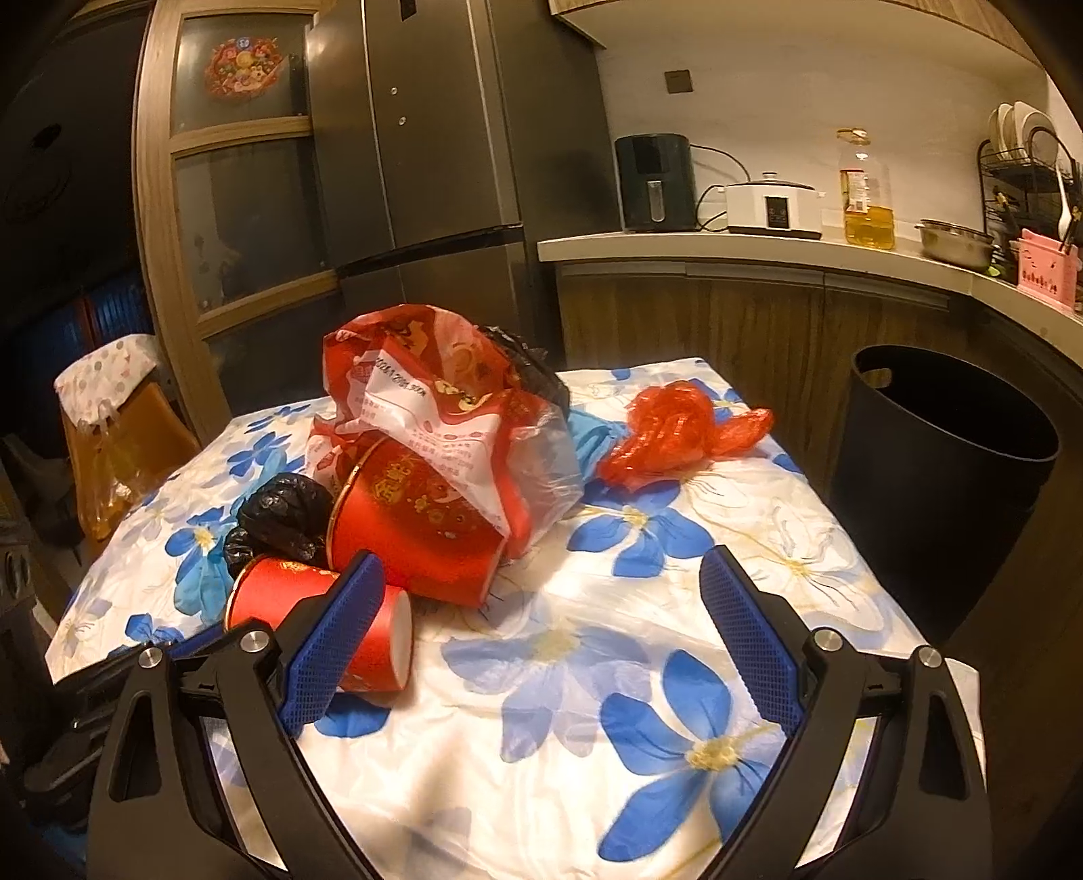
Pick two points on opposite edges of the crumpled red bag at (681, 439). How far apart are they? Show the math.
Actual size ~ 6.9 cm
Edges: (663, 384), (693, 471)
Size in the image = sqrt((693 - 663)**2 + (471 - 384)**2) = 92 px
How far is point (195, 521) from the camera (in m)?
0.294
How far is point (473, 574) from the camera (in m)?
0.187
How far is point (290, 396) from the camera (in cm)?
120.3
